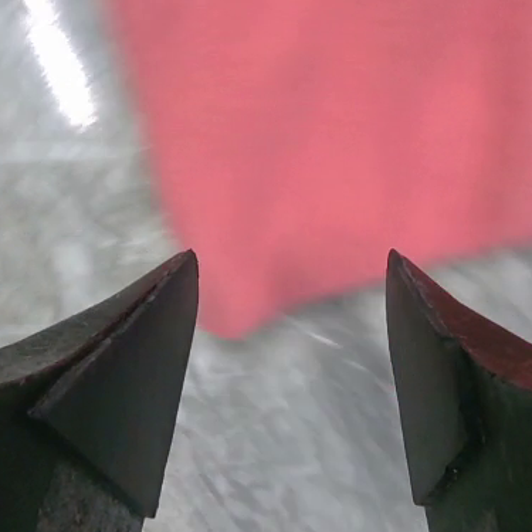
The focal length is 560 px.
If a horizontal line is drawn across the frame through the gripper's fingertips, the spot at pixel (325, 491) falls below it.
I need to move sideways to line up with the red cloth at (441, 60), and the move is 58 millimeters to the right.
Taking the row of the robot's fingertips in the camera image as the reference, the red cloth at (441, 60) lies above it.
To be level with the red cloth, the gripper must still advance 105 millimeters.
